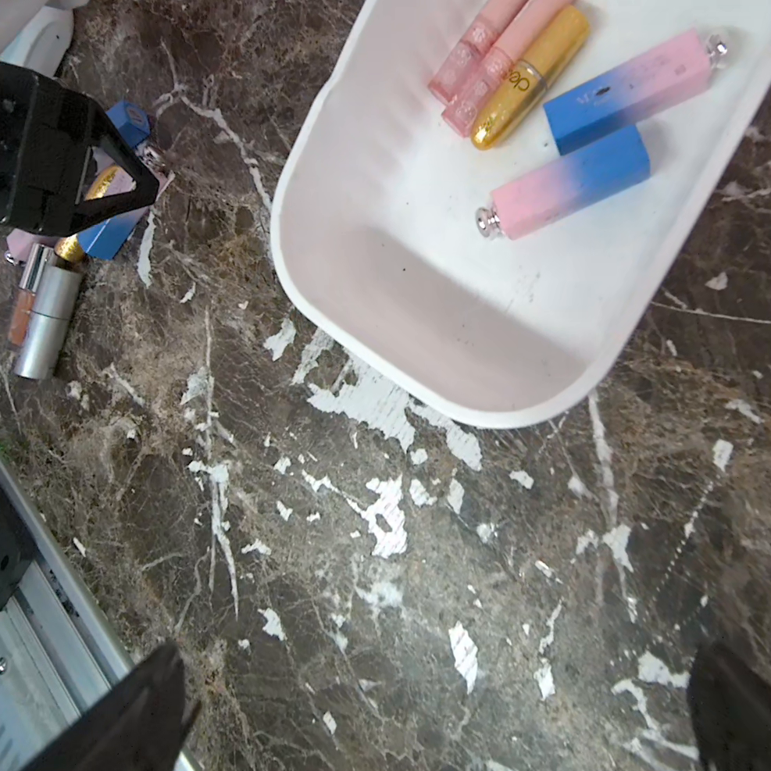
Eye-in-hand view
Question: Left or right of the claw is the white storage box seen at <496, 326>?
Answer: Right.

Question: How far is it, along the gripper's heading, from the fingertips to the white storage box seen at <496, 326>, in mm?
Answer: 171 millimetres.

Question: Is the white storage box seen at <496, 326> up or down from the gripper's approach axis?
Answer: Down.

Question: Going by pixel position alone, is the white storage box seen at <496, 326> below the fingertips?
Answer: No.

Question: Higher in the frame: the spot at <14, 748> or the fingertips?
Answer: The fingertips.

